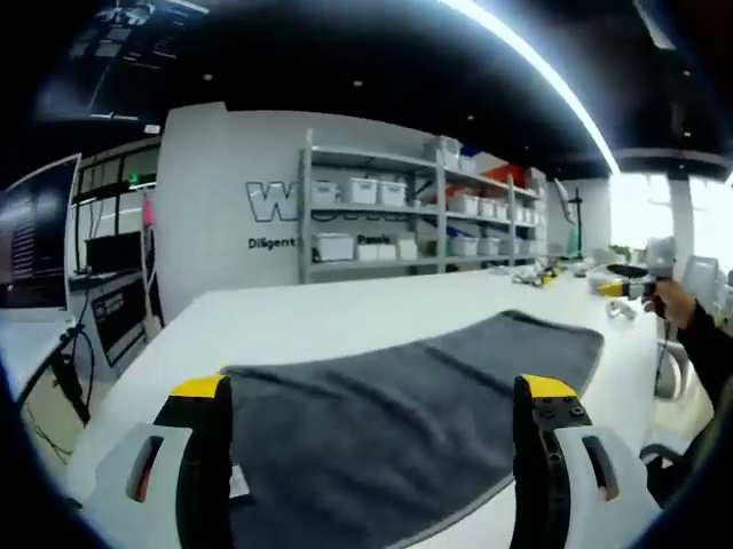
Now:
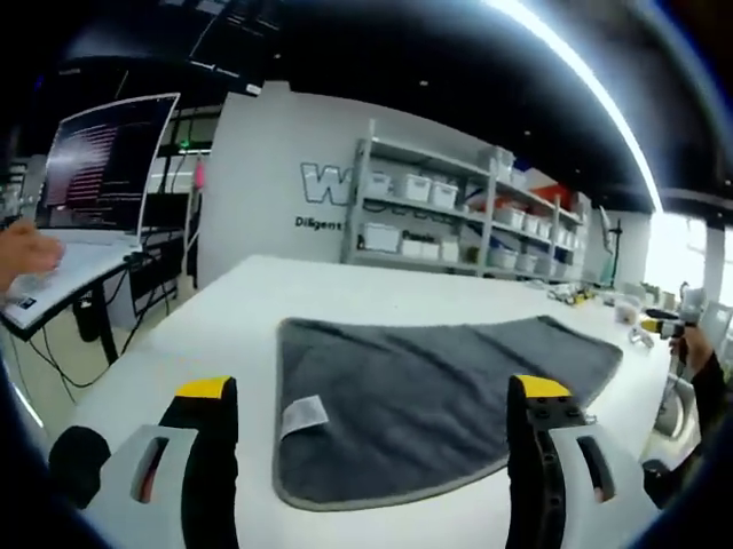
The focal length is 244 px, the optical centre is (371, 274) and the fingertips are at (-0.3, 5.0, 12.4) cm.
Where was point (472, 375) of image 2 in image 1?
[422, 413]
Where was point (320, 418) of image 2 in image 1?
[241, 489]
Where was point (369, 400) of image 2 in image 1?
[302, 462]
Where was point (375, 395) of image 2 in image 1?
[310, 454]
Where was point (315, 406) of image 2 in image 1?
[237, 477]
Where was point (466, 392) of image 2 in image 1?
[416, 437]
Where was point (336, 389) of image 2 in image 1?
[267, 451]
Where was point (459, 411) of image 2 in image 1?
[407, 462]
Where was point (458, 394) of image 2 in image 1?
[406, 440]
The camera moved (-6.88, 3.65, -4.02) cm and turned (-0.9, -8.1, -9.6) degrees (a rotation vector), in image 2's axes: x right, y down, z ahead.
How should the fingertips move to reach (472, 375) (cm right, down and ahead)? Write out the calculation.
In image 1: (422, 413)
Lens distortion: too large to triangulate
Depth by eye ≈ 30.0 cm
Right of the camera ≈ 14.2 cm
Down from the camera ≈ 14.3 cm
From the fingertips = (right, down, depth) - fingertips = (14.2, 14.3, 30.0) - (-0.3, 5.0, 12.4) = (14.5, 9.3, 17.6) cm
If I closed now, would that point be between the fingertips? no
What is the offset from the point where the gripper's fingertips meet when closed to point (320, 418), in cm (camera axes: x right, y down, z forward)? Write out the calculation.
In image 1: (241, 489)
Lens distortion: too large to triangulate
Depth by eye ≈ 16.7 cm
Right of the camera ≈ -4.1 cm
Down from the camera ≈ 11.5 cm
From the fingertips = (right, down, depth) - fingertips = (-4.1, 11.5, 16.7) - (-0.3, 5.0, 12.4) = (-3.8, 6.5, 4.3) cm
If I closed now, would that point be between the fingertips? no
